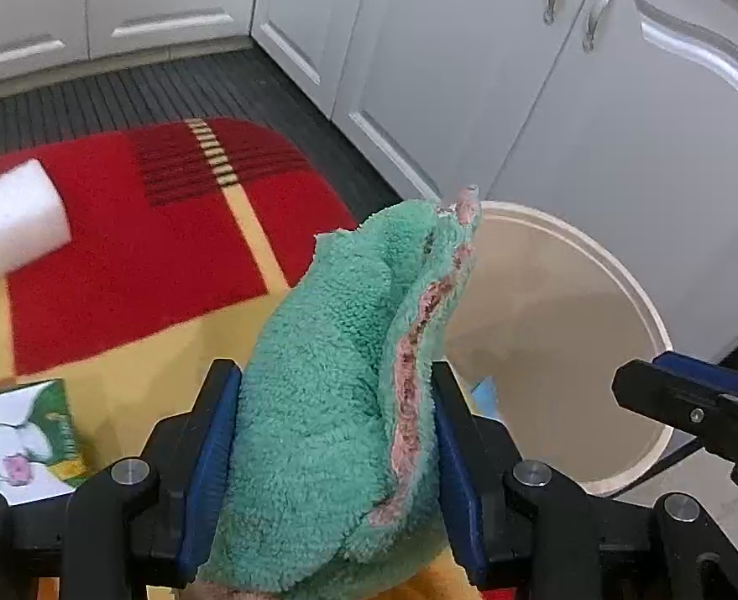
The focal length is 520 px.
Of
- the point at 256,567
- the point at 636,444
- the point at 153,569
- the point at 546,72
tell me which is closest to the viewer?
the point at 153,569

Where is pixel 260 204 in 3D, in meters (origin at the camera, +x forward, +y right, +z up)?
(0.279, -0.060, 0.053)

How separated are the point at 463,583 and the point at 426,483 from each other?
0.402 ft

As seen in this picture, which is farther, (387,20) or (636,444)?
(387,20)

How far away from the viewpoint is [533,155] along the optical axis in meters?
0.728

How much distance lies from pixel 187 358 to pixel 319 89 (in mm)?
1048

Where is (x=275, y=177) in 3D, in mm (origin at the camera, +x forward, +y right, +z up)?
(295, -55, 72)

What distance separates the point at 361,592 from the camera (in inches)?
3.76

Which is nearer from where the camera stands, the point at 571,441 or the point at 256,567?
the point at 256,567

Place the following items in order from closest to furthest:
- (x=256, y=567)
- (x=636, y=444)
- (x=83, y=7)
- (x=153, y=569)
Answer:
1. (x=153, y=569)
2. (x=256, y=567)
3. (x=636, y=444)
4. (x=83, y=7)

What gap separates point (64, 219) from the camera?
0.709 feet

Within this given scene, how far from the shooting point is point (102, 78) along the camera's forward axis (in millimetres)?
1120

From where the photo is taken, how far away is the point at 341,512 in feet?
0.297

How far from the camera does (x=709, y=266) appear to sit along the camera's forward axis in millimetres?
551

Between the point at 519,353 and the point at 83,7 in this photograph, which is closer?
the point at 519,353

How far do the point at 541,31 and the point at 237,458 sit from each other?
71.8 cm

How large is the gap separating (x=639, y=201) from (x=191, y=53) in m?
1.197

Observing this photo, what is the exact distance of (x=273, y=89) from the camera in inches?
48.80

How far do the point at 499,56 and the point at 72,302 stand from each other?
70.3 centimetres

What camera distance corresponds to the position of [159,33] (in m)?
1.135

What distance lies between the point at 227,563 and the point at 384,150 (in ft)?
3.231

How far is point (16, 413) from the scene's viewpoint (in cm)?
14.0

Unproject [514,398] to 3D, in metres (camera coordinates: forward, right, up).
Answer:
(0.581, 0.170, -0.116)
